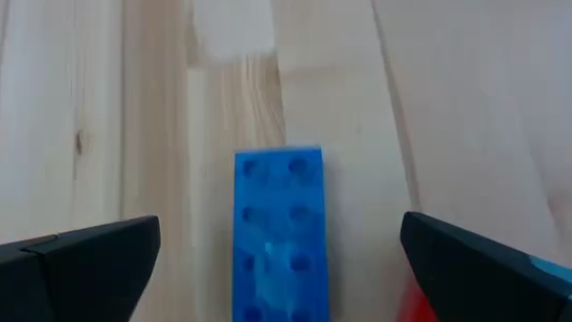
- Sweeping your eyes left to right across the picture, which one do you see second, the red block @ (422, 319) or the blue block @ (278, 239)? Answer in JSON.
- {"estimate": "the red block"}
- If y increases upward from the bottom of the image, is the y of the blue block @ (278, 239) minus the y of the red block @ (422, 319) positive or negative? Answer in JSON.
- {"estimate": "positive"}
- From the camera's view, which side of the gripper, left or right, is the same side the red block @ (422, 319) is on? Answer in JSON.
- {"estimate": "right"}
